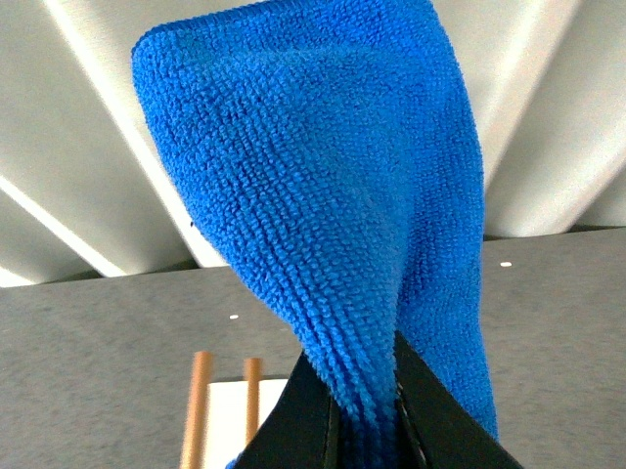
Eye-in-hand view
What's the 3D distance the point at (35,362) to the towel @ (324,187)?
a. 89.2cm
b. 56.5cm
b.
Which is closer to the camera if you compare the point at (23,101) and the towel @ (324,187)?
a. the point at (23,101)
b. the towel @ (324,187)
b.
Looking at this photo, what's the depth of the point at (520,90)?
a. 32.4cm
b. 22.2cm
a.
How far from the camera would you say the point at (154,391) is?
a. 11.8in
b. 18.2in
b.
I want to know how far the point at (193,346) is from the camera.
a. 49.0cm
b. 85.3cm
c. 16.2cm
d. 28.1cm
a.
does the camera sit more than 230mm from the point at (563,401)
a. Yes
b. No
a.
